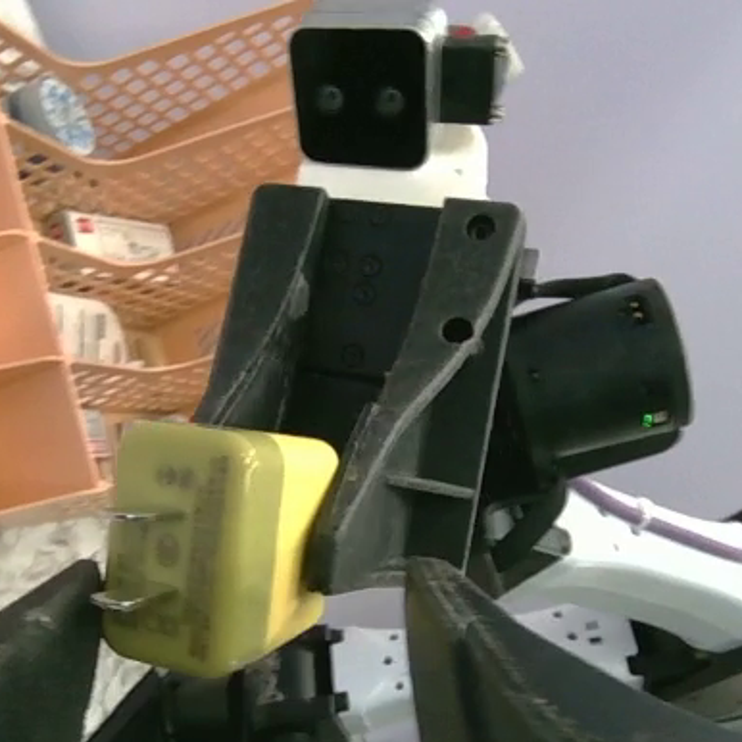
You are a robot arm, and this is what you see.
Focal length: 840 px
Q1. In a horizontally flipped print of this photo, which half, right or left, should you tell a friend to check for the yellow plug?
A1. right

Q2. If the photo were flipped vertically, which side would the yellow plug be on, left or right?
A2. left

